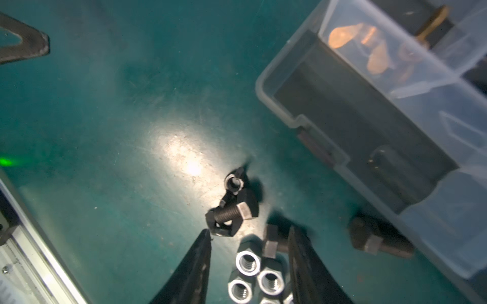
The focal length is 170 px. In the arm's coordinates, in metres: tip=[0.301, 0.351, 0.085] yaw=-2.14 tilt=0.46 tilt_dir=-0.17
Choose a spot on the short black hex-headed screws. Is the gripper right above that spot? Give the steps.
Short black hex-headed screws: pixel (231, 213)
Where the gripper would land: (261, 200)
Error right in the picture ~ -0.026 m
Error up in the picture ~ -0.007 m
Picture right, in the arm's axes = (cos(yaw), sin(yaw)) = (cos(-2.14), sin(-2.14)) = (-0.539, -0.842)
Picture up, in the arm's axes = (-sin(yaw), cos(yaw)) = (0.842, -0.539)
Move = error right * picture right + error up * picture up = -0.026 * (-0.539, -0.842) + (-0.007) * (0.842, -0.539) = (0.008, 0.026) m
Goal = tip + move = (0.301, 0.351) + (0.008, 0.026) = (0.309, 0.377) m
Length of the move = sqrt(0.008**2 + 0.026**2) = 0.027 m
Lined up (within 0.02 m)? 0.027 >= 0.02, so no
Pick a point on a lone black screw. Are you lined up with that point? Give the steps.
Lone black screw: pixel (369, 242)
Where the gripper would land: (261, 200)
Error right in the picture ~ 0.083 m
Error up in the picture ~ -0.017 m
Picture right, in the arm's axes = (cos(yaw), sin(yaw)) = (cos(-2.14), sin(-2.14)) = (-0.539, -0.842)
Picture up, in the arm's axes = (-sin(yaw), cos(yaw)) = (0.842, -0.539)
Move = error right * picture right + error up * picture up = 0.083 * (-0.539, -0.842) + (-0.017) * (0.842, -0.539) = (-0.059, -0.061) m
Goal = tip + move = (0.301, 0.351) + (-0.059, -0.061) = (0.242, 0.290) m
Length of the move = sqrt((-0.059)**2 + (-0.061)**2) = 0.085 m
Lined up (within 0.02 m)? 0.085 >= 0.02, so no
